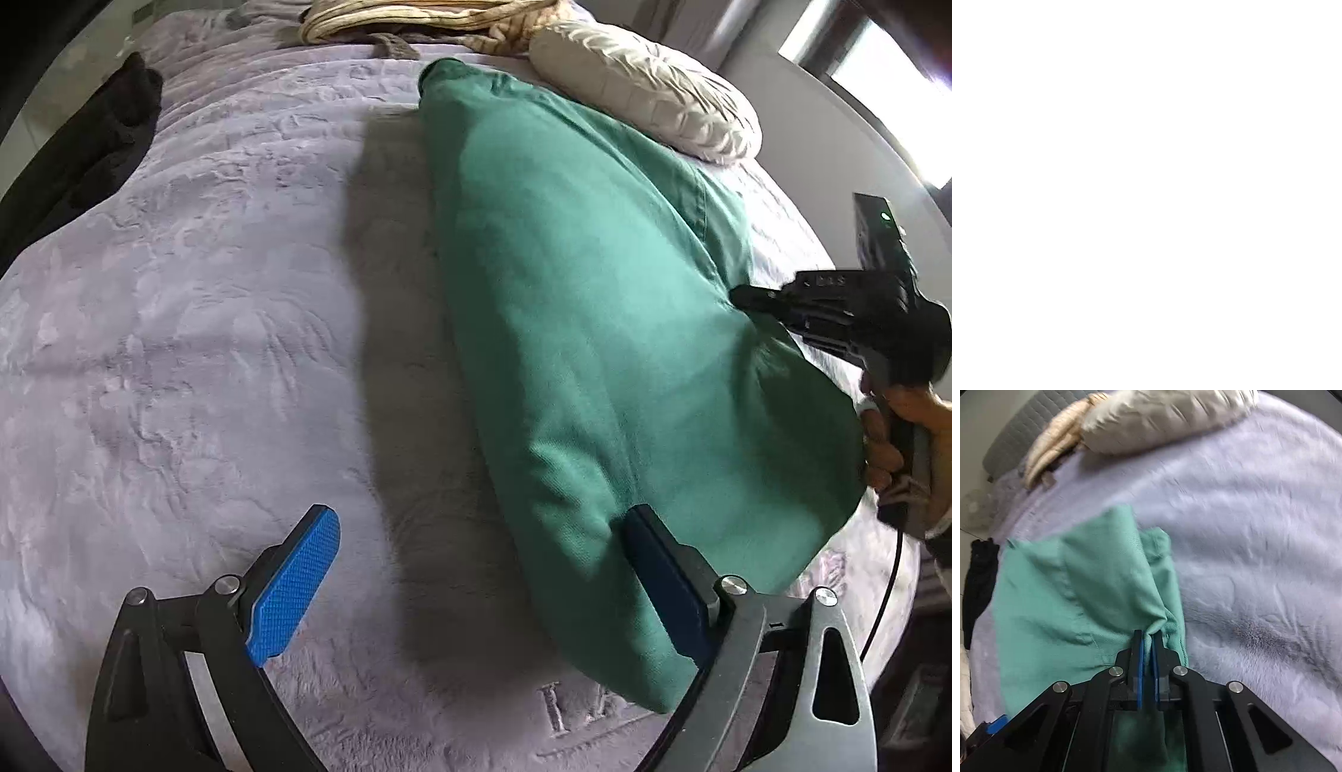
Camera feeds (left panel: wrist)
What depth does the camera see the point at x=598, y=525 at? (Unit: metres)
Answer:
0.10 metres.
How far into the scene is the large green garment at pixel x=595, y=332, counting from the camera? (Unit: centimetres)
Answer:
12 centimetres.
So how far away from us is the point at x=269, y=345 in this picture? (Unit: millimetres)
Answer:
148 millimetres.
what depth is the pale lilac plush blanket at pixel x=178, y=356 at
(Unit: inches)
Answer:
5 inches.
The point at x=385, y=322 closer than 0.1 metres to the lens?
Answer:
No.
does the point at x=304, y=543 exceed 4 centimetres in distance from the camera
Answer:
Yes.
